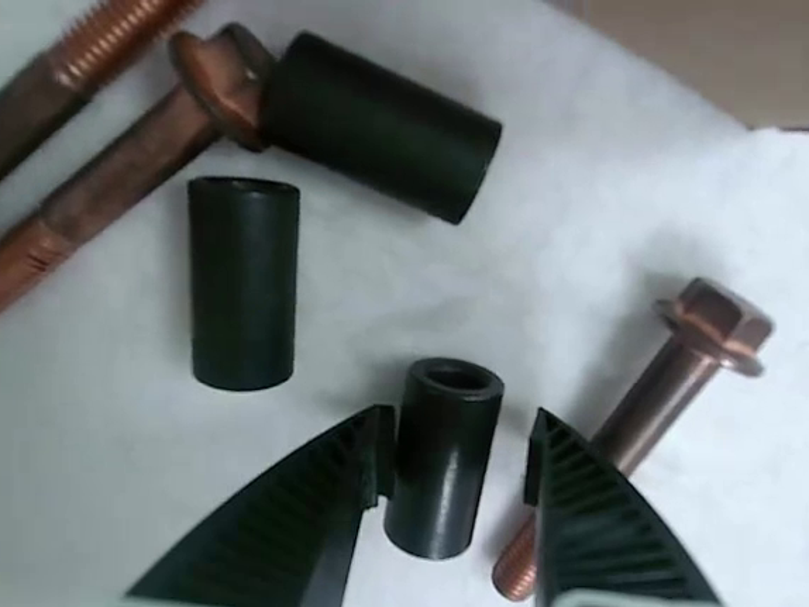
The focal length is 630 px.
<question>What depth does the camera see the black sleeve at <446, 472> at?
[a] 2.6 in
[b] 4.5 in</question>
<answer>b</answer>
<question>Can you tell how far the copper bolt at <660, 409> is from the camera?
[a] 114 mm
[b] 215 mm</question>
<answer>a</answer>
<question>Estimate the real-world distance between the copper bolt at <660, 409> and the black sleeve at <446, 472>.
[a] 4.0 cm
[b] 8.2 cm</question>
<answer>a</answer>
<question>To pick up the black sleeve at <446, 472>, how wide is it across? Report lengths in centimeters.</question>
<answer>1.7 cm</answer>
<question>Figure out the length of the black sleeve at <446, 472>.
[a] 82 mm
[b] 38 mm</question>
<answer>b</answer>
